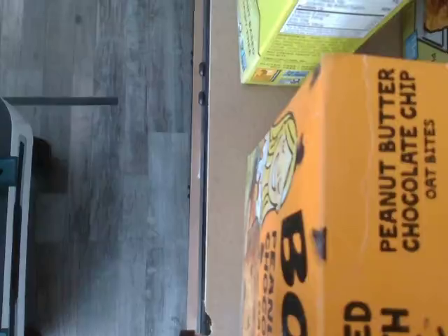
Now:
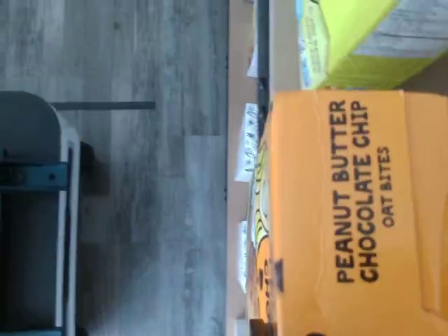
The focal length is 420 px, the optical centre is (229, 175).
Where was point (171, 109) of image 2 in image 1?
[133, 105]
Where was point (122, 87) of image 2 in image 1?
[84, 82]
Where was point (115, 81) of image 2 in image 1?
[75, 75]
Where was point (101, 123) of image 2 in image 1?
[61, 118]
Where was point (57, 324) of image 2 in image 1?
[3, 325]
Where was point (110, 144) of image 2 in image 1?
[69, 140]
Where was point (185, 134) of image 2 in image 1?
[149, 131]
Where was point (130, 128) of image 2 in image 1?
[91, 123]
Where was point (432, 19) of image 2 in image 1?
out of view
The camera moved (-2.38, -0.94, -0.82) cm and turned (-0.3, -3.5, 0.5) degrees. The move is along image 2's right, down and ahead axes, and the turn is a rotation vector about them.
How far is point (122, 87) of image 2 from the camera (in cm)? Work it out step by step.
Match in image 1: (84, 82)
Lens distortion: small
With the camera's turn undone = (84, 82) rotated by (0.3, 3.5, -0.5) degrees = (111, 83)
Shift in x = 111 - 122 = -11 px
Pixels from centre = 111 - 229 = -118 px
Depth = (focal length · move right - pixels from centre · move ahead) / shift = (420 · (-2.38) - (-118) · (-0.82)) / (-11) = (-999.6 - 96.76) / (-11) = -1096.36 / (-11) = 99.7 cm
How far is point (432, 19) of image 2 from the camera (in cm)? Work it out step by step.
Match in image 1: out of view, so can't triangulate
Depth ≈ 16.9 cm
